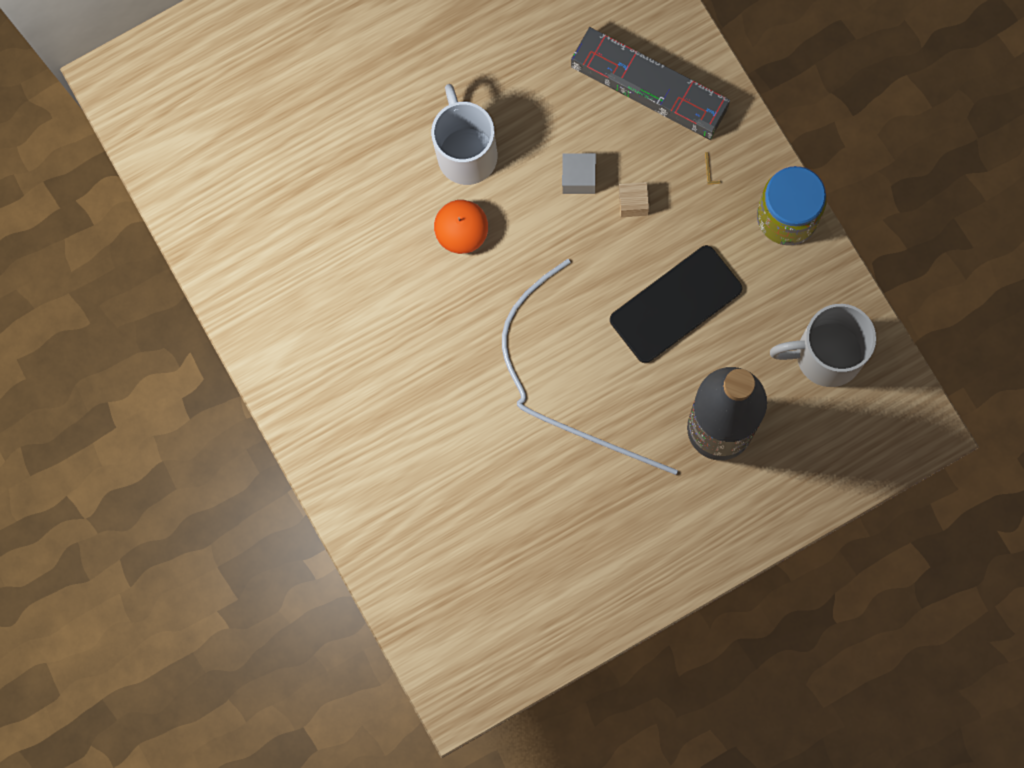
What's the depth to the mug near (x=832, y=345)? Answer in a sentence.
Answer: It's about 7.7 ft away.
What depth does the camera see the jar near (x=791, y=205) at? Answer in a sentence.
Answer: I'd estimate 7.5 ft.
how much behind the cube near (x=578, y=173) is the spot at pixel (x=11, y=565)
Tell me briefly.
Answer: by 2.4 ft
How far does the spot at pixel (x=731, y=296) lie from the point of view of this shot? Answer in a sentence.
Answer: It's about 7.7 ft away.
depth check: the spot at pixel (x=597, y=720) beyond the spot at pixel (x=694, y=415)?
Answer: yep
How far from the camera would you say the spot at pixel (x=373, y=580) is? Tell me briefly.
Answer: Estimated at 7.6 ft.
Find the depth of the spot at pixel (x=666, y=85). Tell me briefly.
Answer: 7.8 ft from the camera.
